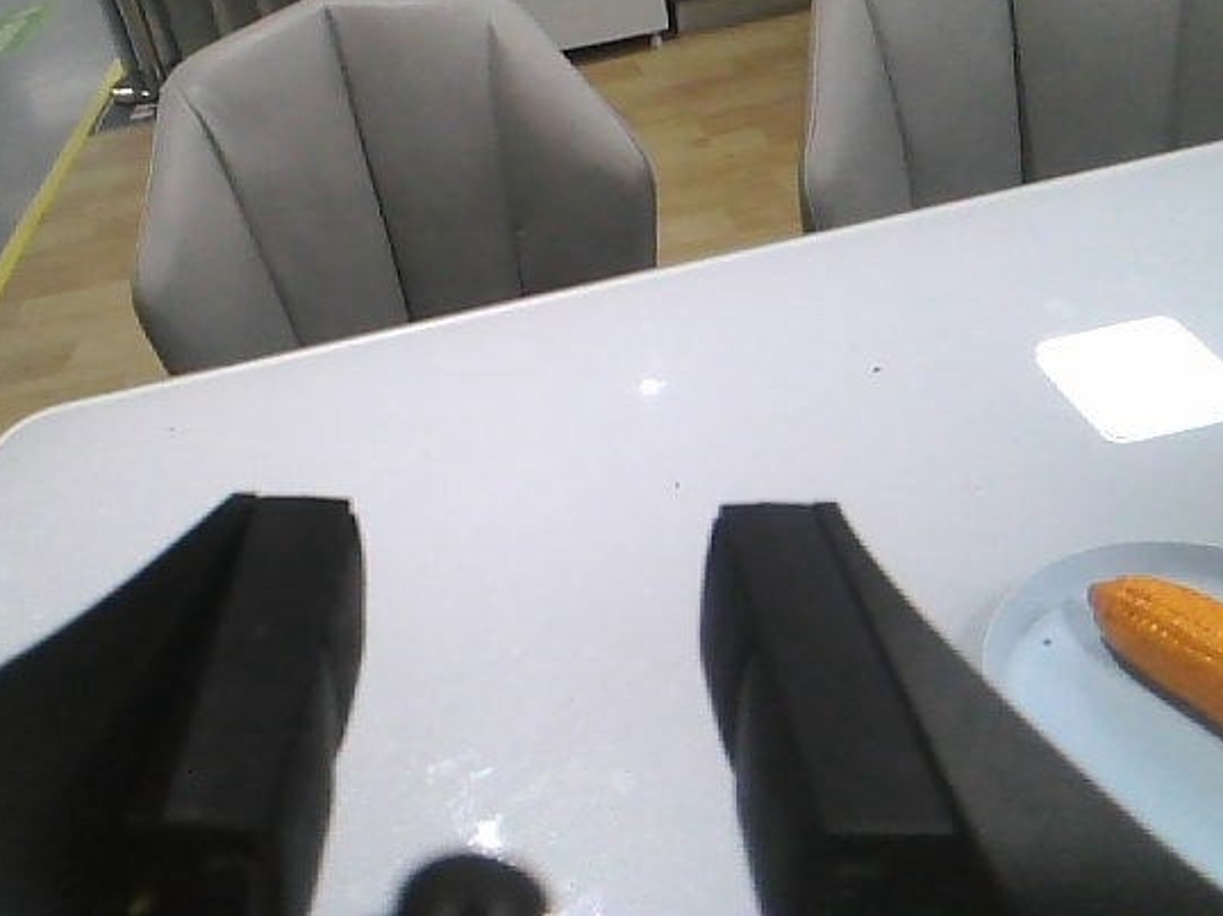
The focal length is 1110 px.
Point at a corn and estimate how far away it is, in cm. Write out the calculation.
Position in the image: (1187, 642)
Opposite edges: (1161, 689), (1220, 602)
Span in the image = sqrt((1220 - 1161)**2 + (689 - 602)**2) = 105 px
True span ~ 4.7 cm
Distance = focal length * true span / span in the image = 1110 * 4.7 / 105 = 49.7 cm
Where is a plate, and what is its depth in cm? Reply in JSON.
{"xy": [1183, 780], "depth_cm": 47.8}
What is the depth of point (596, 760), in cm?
53.5
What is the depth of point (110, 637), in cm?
8.5
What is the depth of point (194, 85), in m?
1.079
